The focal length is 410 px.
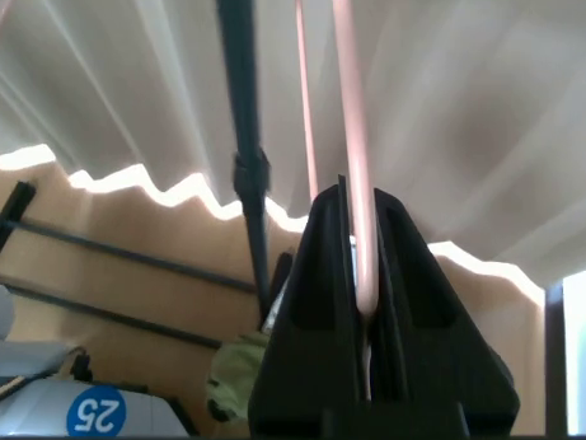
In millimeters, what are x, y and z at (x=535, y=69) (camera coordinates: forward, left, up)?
(553, -345, 214)

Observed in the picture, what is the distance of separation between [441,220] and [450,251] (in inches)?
5.07

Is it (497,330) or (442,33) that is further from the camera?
(497,330)

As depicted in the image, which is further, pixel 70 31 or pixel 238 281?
pixel 238 281

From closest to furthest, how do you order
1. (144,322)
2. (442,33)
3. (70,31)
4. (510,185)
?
(442,33) < (70,31) < (510,185) < (144,322)

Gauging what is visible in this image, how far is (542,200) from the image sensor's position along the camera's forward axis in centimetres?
83.1

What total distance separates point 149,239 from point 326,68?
2.224 feet

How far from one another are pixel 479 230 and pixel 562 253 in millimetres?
205

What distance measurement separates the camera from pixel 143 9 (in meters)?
0.588

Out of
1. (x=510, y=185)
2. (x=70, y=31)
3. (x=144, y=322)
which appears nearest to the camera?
(x=70, y=31)

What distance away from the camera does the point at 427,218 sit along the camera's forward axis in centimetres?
100.4

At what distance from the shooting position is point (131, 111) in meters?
0.850

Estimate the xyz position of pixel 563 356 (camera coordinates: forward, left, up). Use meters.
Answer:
(0.967, -0.675, -0.341)

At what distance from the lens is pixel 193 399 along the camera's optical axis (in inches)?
38.40

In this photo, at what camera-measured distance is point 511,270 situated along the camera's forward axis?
107.3 centimetres

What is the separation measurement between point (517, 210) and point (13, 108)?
3.621 feet

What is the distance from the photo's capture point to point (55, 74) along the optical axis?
763mm

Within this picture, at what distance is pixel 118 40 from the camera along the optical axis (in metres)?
0.657

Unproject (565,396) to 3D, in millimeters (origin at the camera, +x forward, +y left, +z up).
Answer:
(928, -651, -422)

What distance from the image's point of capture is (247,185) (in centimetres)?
32.1

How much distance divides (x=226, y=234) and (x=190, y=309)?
209 mm

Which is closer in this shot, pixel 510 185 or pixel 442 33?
pixel 442 33

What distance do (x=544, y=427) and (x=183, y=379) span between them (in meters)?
0.889
